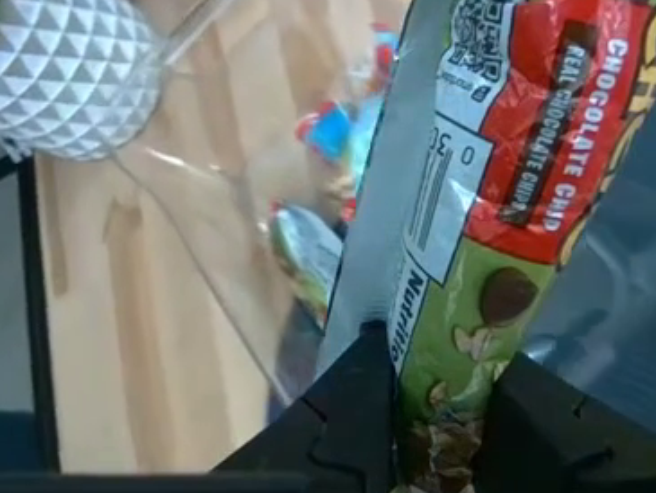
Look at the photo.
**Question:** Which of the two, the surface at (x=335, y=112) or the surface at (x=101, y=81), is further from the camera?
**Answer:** The surface at (x=101, y=81) lies farther out.

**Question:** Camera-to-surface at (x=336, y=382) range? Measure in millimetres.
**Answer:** Looks like 79 millimetres.

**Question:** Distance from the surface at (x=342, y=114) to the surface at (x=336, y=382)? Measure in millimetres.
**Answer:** That's roughly 278 millimetres.

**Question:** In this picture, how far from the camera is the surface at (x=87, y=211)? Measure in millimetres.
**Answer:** Around 457 millimetres.

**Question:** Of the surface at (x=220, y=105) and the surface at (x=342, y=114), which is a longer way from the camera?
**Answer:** The surface at (x=220, y=105) is deeper.

